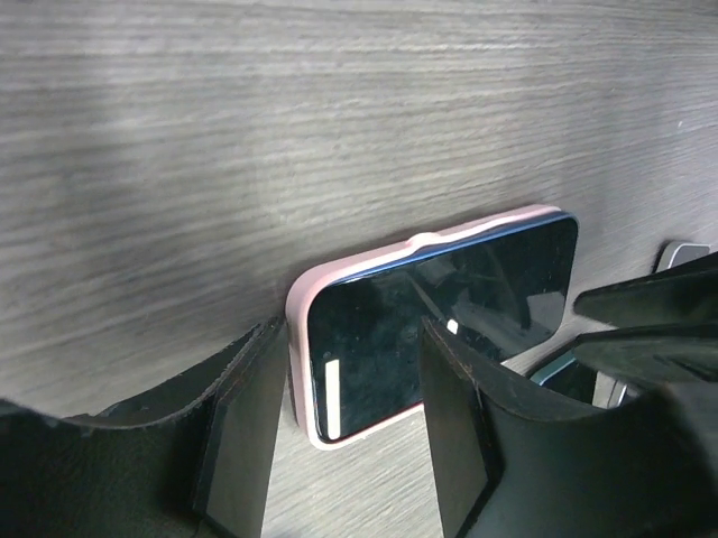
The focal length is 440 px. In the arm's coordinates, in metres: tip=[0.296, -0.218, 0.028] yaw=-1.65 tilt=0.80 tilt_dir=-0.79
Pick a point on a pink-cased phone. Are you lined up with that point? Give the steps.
Pink-cased phone: pixel (322, 275)
Where the gripper would land if it went straight down: (342, 320)
Offset right in the image ≈ -0.005 m
Offset up in the image ≈ 0.017 m
Image right, in the arm's axes = (cos(yaw), sin(yaw)) = (cos(-1.65), sin(-1.65)) = (-0.079, -0.997)
Image up, in the arm's axes = (-sin(yaw), cos(yaw)) = (0.997, -0.079)
Move = offset right * image right + offset up * image up = -0.005 * (-0.079, -0.997) + 0.017 * (0.997, -0.079) = (0.017, 0.004) m
New position = tip + move = (0.296, -0.218) + (0.017, 0.004) = (0.313, -0.214) m
Length of the move = sqrt(0.017^2 + 0.004^2) = 0.017 m
Lined up (within 0.02 m)? 0.017 < 0.02, so yes
